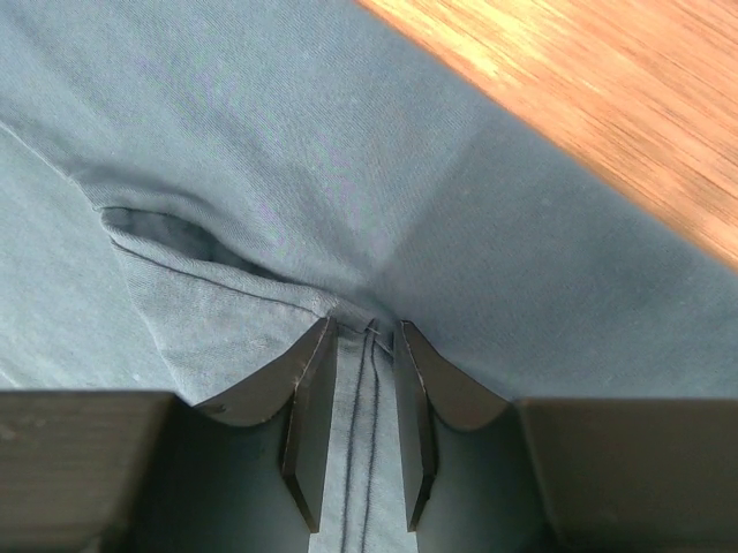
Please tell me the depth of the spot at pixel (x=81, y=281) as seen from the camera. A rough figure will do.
I'd estimate 19 centimetres.
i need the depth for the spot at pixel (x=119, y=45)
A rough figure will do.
I'd estimate 16 centimetres.
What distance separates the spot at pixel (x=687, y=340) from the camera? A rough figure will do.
I'd estimate 12 centimetres.
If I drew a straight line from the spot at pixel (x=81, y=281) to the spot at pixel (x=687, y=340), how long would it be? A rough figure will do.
Around 22 centimetres.
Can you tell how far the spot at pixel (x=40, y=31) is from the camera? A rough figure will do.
The camera is 17 centimetres from the spot at pixel (x=40, y=31).
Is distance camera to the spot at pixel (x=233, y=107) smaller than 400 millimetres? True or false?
True.
